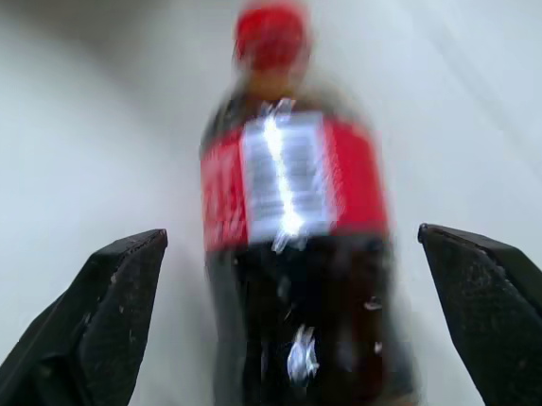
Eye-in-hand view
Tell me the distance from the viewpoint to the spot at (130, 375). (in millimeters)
75 millimeters.

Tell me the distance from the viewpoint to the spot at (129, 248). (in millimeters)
79 millimeters.

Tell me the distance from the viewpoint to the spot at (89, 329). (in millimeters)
59 millimeters.

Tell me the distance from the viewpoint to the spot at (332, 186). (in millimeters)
109 millimeters.

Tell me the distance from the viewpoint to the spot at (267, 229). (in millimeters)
98 millimeters.

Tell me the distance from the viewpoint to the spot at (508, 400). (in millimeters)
70 millimeters.

